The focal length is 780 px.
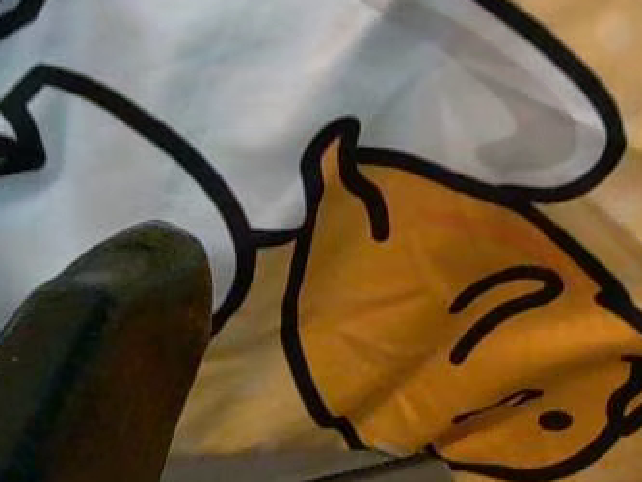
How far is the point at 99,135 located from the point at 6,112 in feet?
0.073

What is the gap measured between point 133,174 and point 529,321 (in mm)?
127

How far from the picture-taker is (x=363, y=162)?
227mm

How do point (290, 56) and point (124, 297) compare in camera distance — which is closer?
point (124, 297)

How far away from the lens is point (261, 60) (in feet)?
0.692

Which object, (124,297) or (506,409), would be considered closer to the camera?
(124,297)

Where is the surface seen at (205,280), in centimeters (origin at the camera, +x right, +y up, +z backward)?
(-1.5, -0.5, -10.6)

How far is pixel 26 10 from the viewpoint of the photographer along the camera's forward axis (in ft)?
0.650

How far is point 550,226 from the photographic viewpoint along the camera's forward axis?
0.222 metres

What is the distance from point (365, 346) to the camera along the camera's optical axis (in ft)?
0.871

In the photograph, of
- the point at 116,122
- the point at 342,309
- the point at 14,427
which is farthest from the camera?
the point at 342,309

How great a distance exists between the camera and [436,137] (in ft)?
0.724

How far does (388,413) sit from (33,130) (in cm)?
15.5

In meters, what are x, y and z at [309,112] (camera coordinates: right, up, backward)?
(-0.003, 0.036, -0.219)

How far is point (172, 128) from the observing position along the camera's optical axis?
21.3 centimetres

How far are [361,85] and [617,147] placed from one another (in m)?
0.073

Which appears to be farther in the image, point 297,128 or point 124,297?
point 297,128

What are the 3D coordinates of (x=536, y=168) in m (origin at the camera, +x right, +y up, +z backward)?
(0.061, 0.020, -0.213)

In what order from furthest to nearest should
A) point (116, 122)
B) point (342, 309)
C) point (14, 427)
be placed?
point (342, 309) > point (116, 122) > point (14, 427)

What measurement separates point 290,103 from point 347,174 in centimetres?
2.8

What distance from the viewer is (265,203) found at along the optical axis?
0.747ft

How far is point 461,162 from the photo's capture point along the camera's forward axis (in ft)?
0.726

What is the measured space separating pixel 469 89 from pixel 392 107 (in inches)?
0.90
